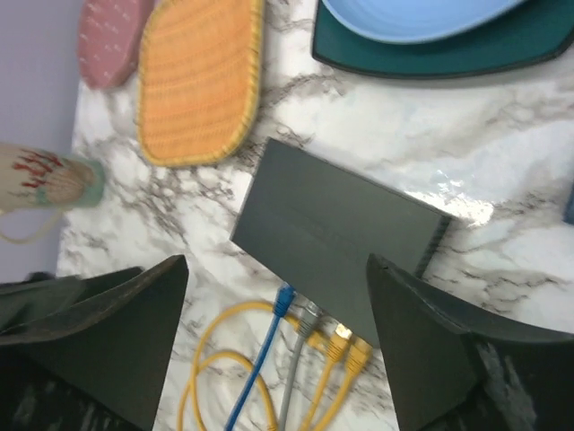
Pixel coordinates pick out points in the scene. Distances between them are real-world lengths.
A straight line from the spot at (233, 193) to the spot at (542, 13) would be 10.7 in long.
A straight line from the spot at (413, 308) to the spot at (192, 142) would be 13.1 in long.
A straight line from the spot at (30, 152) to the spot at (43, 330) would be 19.6 in long.
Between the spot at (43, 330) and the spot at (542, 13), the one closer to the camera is the spot at (43, 330).
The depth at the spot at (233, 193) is 14.1 in.
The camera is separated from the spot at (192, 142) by 14.9 in.
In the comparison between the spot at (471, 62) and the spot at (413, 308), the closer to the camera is the spot at (413, 308).
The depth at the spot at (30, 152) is 18.2 in.
